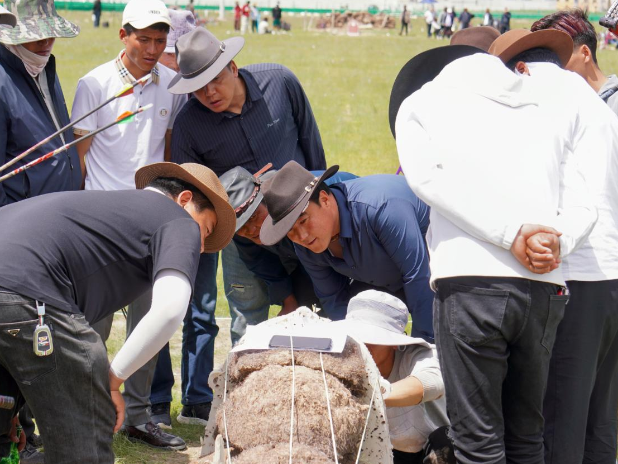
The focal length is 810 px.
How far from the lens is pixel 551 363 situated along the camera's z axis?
9.87 ft

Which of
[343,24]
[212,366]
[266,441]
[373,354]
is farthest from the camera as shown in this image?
[343,24]

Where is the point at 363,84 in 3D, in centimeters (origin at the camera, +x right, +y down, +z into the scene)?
(140, -381, 2096)

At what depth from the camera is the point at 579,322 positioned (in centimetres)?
295

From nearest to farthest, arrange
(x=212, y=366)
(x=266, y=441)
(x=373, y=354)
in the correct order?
1. (x=266, y=441)
2. (x=373, y=354)
3. (x=212, y=366)

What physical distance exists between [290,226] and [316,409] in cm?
96

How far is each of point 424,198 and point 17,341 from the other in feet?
4.70

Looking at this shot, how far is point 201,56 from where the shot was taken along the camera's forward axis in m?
4.39

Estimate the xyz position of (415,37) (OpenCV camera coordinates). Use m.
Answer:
(5.24, -9.61, 39.96)

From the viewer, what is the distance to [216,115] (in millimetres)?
4517

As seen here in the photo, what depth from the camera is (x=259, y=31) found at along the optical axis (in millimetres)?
41571

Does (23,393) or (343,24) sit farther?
(343,24)

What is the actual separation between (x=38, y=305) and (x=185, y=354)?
2.17 m

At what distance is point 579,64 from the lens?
3.82 m

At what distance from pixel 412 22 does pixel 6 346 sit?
5604 centimetres

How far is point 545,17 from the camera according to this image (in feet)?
13.8

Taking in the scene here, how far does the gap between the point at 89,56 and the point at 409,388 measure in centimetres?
2296

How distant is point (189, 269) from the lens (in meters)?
2.69

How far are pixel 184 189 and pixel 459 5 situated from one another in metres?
79.9

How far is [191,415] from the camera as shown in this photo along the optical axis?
474 centimetres

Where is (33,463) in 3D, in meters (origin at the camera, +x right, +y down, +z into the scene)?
(-1.37, 1.15, 4.03)

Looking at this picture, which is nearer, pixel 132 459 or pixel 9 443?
pixel 9 443

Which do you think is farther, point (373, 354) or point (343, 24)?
point (343, 24)
